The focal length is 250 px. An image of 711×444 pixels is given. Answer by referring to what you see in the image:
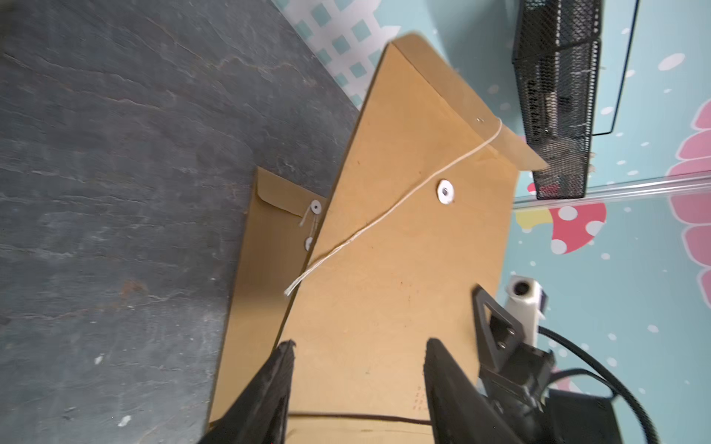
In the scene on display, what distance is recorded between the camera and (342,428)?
194 millimetres

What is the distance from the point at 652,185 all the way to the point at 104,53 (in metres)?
1.170

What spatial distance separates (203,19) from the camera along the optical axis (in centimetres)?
32.1

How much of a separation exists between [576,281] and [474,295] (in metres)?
0.682

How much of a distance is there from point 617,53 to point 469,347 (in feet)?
1.854

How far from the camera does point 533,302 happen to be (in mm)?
321

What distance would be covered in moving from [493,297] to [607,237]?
711 mm

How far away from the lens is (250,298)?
331 millimetres

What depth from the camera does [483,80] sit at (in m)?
0.529

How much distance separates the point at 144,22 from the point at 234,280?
0.947 feet

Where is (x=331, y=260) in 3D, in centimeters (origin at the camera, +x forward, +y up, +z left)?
(19.0, -3.2, 2.1)

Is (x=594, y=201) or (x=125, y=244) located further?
(x=594, y=201)

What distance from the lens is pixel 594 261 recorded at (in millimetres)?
719

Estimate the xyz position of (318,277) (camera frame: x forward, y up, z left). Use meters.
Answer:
(0.184, -0.043, 0.030)

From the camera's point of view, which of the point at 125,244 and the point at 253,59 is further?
the point at 253,59

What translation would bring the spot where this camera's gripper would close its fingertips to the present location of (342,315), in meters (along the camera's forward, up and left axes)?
(0.099, -0.023, 0.013)

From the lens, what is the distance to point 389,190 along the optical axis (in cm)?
21.9

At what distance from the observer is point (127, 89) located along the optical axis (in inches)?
9.90

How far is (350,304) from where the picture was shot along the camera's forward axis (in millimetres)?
199

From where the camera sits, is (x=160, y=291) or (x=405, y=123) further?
(x=160, y=291)

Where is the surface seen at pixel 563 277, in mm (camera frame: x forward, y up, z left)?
(744, -174, -611)

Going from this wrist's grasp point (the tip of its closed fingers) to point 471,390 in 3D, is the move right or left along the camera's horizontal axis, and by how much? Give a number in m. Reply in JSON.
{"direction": "right", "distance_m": 0.031}

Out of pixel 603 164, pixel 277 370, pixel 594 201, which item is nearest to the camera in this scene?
pixel 277 370

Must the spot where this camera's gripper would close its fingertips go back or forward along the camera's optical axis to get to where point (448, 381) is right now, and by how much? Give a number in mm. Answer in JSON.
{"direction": "back", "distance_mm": 23}

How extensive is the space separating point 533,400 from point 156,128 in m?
0.472

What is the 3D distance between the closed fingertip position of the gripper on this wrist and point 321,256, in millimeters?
98

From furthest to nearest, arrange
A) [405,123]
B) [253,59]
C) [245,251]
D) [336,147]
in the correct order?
1. [336,147]
2. [253,59]
3. [245,251]
4. [405,123]
